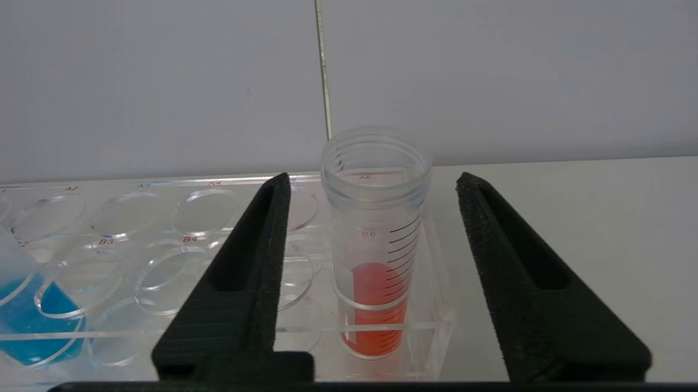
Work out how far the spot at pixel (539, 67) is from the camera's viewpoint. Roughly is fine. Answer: 261 mm.
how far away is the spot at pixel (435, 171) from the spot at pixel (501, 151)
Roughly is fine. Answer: 61 mm.
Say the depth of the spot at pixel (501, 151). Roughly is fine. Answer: 312 mm.
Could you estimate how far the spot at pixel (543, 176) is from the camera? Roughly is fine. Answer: 304 mm.
